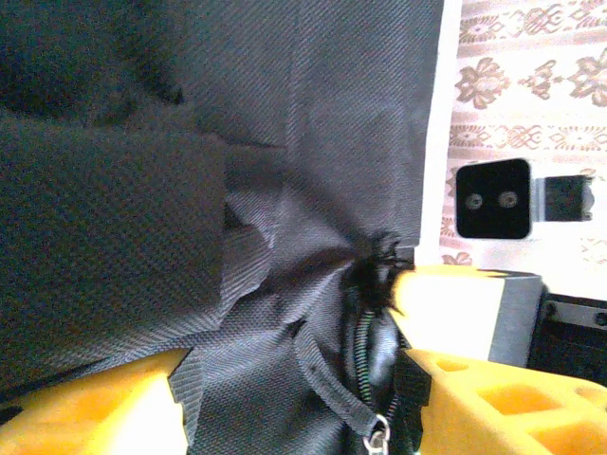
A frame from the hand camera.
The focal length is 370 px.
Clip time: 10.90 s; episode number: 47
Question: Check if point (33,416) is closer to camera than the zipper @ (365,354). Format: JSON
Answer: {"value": true}

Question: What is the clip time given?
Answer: The clip time is 10.90 s.

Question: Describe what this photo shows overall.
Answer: A close-up view looks down on dark, woven-looking fabric with folds and a zipper, possibly a bag or garment. Yellow-orange gripper parts with black pieces reach in from the bottom edge. On the right, a pale surface with a pinkish-brown floral pattern is visible behind a black and metallic part.

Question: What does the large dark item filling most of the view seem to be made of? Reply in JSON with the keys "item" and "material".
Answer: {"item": "large dark item", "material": "woven fabric"}

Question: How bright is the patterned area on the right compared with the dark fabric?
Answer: The patterned area is much brighter and looks washed out in places.

